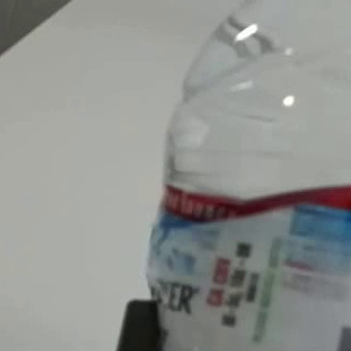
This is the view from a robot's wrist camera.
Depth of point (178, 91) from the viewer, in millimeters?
Its depth is about 496 millimeters.
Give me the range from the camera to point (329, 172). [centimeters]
It's 14.1 centimeters away.
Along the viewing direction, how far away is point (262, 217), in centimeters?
About 14.3 centimeters from the camera.
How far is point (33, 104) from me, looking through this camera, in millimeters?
Roughly 429 millimeters from the viewpoint.
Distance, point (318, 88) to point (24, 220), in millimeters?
Best guess: 233 millimeters.
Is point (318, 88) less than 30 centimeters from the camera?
yes
